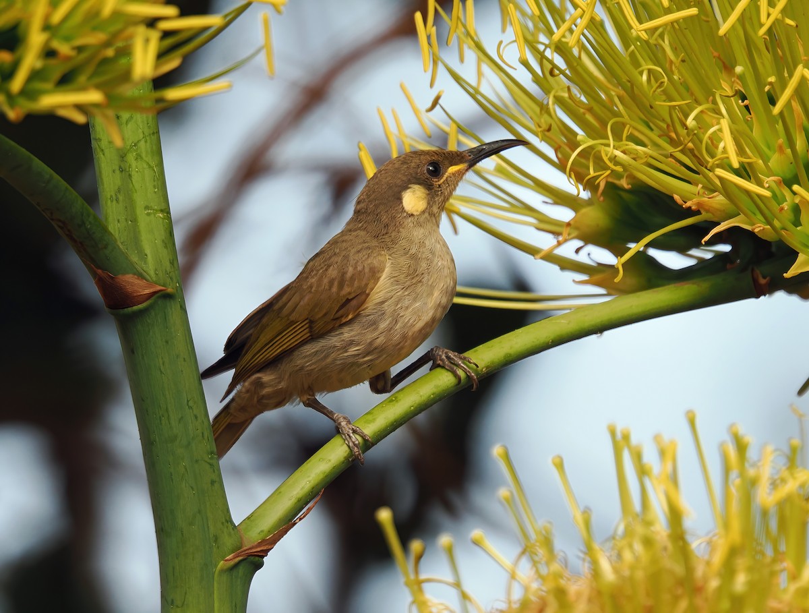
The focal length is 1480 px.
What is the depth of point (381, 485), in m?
0.72
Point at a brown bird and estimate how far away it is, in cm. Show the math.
Position in the image: (355, 303)
Endpoints: (222, 455), (505, 140)
Size in pixels = √((505 - 222)² + (455 - 140)²) = 423 px
Physical size ≈ 16.4 cm
Distance = focal length · physical size / size in pixels = 1480 · 16.4 / 423 = 57.4 cm
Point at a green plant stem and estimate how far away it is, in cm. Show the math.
Position in the image: (489, 365)
Endpoints: (238, 527), (781, 259)
Size in pixels = √((781 - 238)² + (527 - 259)²) = 606 px
Physical size ≈ 17.9 cm
Distance = focal length · physical size / size in pixels = 1480 · 17.9 / 606 = 43.7 cm
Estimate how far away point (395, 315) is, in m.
0.55
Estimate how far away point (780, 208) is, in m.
0.44
